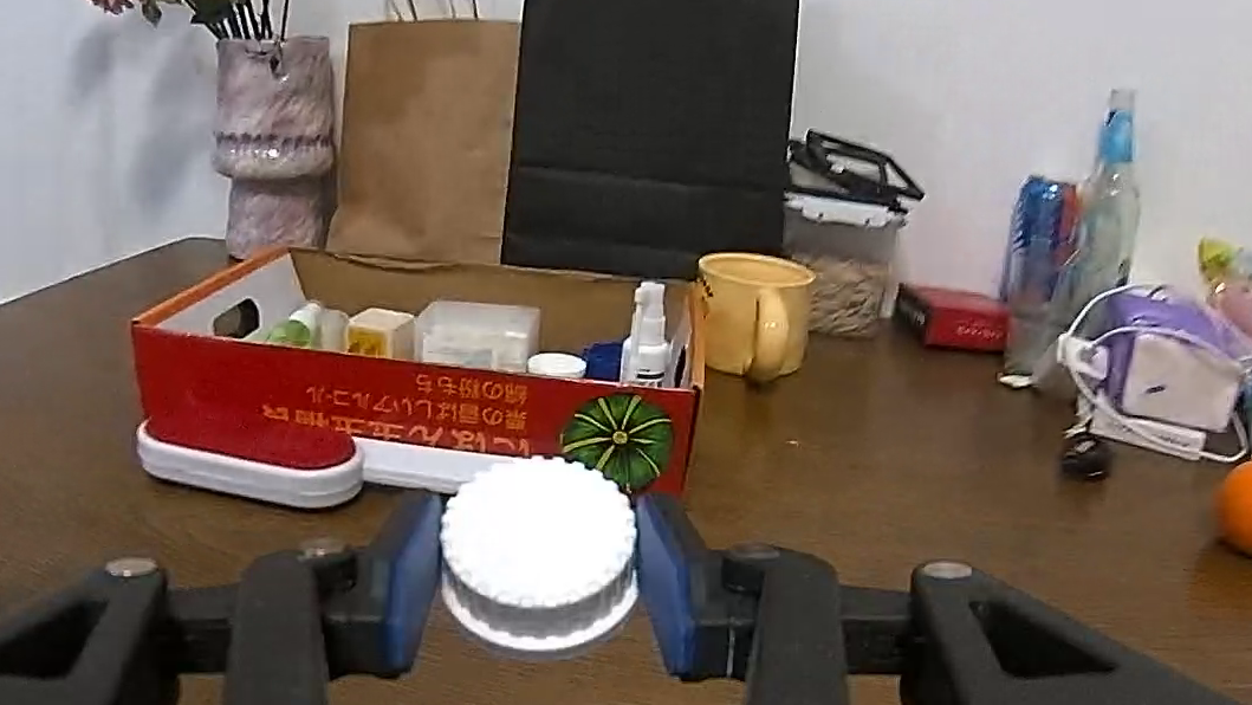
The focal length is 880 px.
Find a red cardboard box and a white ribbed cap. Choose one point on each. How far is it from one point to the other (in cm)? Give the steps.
Red cardboard box: pixel (212, 387), depth ≈ 48.4 cm
White ribbed cap: pixel (539, 536), depth ≈ 12.0 cm
Difference across the image ≈ 19.1 cm
Depth difference = 48.4 - 12.0 = 36.4 cm
Straight-line distance = sqrt(difference across the image^2 + depth difference^2) = sqrt(19.1^2 + 36.4^2) = 41.1 cm
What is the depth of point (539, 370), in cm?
61.5
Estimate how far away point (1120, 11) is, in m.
0.724
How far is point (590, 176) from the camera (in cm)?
80.6
